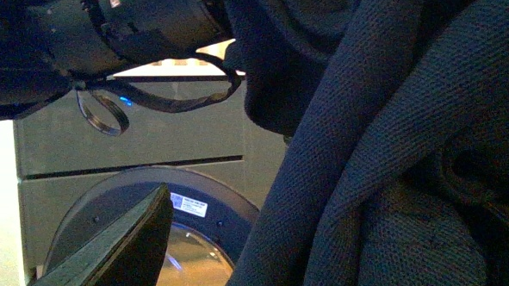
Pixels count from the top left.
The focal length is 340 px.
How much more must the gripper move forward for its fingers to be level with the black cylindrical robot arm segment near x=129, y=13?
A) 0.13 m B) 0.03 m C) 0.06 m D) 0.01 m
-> C)
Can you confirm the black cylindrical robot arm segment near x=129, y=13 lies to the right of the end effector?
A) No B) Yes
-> A)
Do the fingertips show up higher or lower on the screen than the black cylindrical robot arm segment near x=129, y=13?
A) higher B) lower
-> B)
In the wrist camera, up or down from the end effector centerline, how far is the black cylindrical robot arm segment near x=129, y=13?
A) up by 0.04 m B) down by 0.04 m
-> A)
